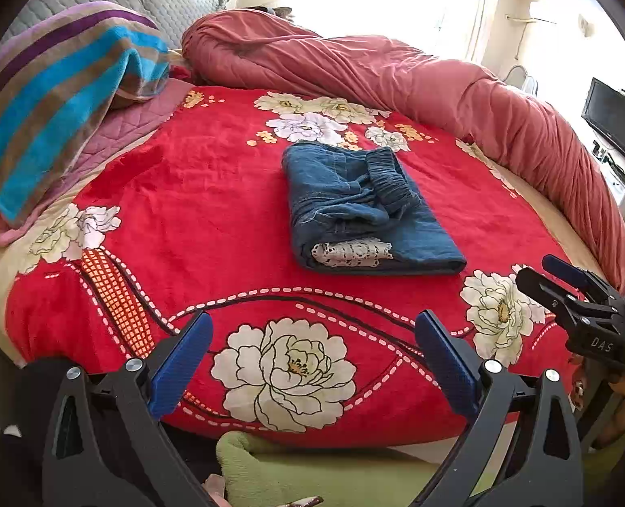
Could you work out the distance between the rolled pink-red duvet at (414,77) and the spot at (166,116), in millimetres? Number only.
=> 681
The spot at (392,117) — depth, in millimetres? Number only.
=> 584
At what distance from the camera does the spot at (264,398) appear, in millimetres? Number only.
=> 147
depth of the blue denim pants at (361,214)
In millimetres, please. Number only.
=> 208
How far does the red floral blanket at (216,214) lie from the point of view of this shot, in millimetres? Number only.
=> 251
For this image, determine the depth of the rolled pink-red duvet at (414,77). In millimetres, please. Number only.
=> 554
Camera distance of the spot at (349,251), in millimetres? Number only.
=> 206
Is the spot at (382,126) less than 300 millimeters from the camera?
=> Nope
